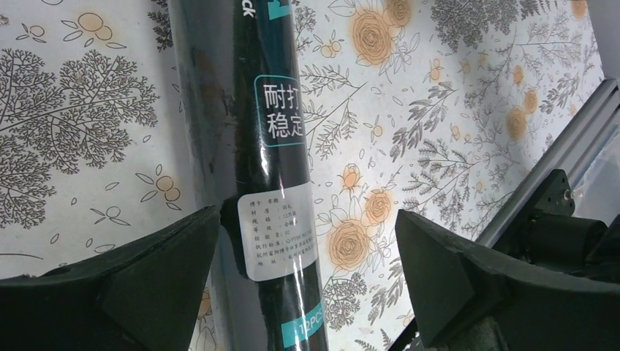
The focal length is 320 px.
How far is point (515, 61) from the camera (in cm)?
35.6
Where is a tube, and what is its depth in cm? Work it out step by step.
Location: (233, 34)
Endpoints: (194, 181), (308, 168)
Span in pixels = √((308 - 194)² + (181 - 168)²) = 115 px
Physical span ≈ 5.8 cm
Depth = focal length × physical span / span in pixels = 320 × 5.8 / 115 = 16.1 cm
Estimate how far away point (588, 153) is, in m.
0.44
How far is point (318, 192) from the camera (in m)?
0.24
